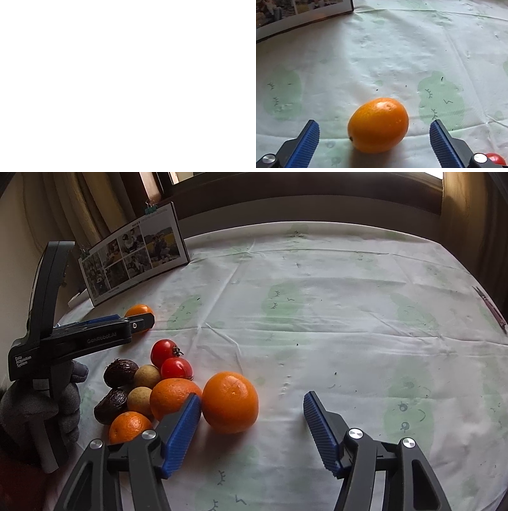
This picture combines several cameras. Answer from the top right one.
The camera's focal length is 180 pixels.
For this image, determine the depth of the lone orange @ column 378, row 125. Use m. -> 0.112 meters
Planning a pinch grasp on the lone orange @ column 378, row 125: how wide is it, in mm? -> 44 millimeters
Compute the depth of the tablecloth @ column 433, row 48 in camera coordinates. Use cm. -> 20.4 centimeters
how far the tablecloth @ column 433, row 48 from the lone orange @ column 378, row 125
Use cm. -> 13.1 centimeters
